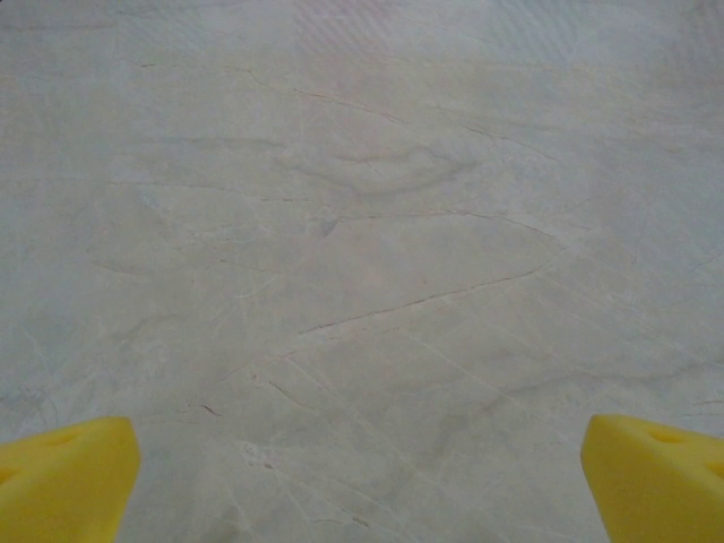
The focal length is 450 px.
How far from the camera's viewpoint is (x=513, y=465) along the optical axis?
0.138 m

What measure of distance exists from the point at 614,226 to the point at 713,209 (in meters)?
0.052

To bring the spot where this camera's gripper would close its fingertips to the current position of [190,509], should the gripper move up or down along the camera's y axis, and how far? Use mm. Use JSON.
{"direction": "down", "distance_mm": 35}

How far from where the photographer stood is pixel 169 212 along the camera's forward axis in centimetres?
20.1

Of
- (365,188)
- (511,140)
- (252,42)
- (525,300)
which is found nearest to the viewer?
(525,300)

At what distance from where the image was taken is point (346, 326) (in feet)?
0.547

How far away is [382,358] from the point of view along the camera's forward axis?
0.523 feet

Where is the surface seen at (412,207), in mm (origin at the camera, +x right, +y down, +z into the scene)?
(26, -30, 204)

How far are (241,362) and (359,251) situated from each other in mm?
66

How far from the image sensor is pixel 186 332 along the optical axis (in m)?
0.165

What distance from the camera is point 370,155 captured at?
0.225 m

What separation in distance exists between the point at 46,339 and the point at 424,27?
0.960ft

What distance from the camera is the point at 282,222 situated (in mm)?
198

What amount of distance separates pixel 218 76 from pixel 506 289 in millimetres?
211

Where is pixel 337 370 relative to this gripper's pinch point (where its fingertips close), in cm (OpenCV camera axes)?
(-0.7, -0.1, 6.4)

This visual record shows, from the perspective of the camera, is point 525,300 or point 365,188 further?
point 365,188

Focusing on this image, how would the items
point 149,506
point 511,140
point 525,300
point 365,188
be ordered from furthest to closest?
point 511,140
point 365,188
point 525,300
point 149,506

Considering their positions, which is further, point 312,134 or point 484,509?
point 312,134

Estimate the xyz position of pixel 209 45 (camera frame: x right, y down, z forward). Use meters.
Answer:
(-0.096, -0.149, 0.290)

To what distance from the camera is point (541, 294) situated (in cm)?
17.6

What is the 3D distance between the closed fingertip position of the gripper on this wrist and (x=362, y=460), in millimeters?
52

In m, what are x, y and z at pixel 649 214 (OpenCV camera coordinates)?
(0.136, -0.027, 0.203)

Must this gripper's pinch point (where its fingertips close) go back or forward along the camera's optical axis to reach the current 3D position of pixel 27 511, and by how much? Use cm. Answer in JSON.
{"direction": "back", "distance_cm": 2.8}

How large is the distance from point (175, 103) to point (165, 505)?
0.209 m

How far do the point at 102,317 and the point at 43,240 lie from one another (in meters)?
0.054

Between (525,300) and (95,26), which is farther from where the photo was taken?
(95,26)

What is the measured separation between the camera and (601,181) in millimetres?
216
